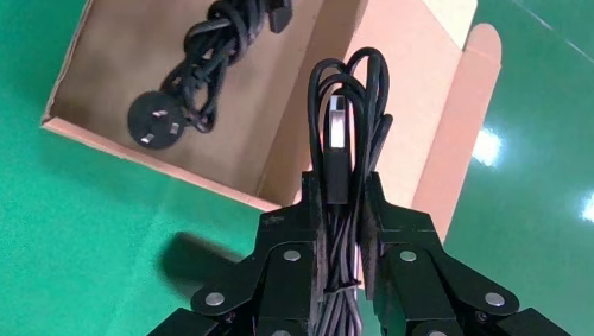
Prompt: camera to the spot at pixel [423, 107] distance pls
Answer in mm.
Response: Roughly 520 mm from the viewpoint.

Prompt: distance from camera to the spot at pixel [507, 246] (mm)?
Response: Roughly 605 mm.

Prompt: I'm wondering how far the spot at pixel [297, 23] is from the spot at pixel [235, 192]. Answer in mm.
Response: It's about 164 mm.

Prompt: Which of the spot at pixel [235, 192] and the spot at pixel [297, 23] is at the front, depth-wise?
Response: The spot at pixel [235, 192] is nearer.

